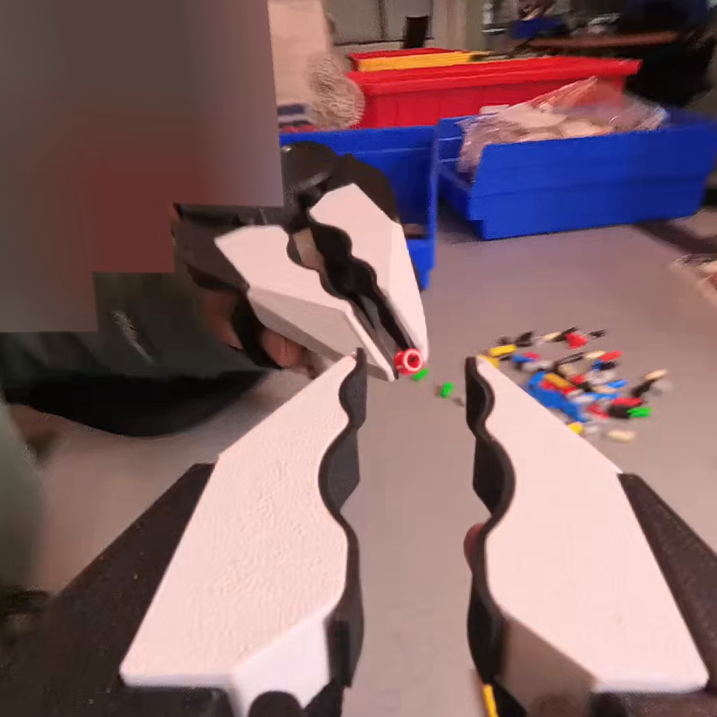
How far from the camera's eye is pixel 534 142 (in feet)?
1.842

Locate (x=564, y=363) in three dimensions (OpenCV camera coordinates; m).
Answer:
(0.149, 0.004, 0.368)

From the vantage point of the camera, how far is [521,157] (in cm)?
56.9

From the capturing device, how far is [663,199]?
608 millimetres

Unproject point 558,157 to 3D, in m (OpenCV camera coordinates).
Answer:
(0.218, -0.209, 0.572)

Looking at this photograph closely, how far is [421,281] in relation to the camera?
512 millimetres

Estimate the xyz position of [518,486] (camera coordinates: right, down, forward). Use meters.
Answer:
(0.028, 0.021, 0.086)

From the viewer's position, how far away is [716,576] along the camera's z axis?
67 millimetres

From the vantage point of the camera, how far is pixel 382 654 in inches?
8.23

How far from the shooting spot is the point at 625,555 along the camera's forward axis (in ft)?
0.233

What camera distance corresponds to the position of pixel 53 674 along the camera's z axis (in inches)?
2.53

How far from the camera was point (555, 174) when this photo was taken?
0.582 meters

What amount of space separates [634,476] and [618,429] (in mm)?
251
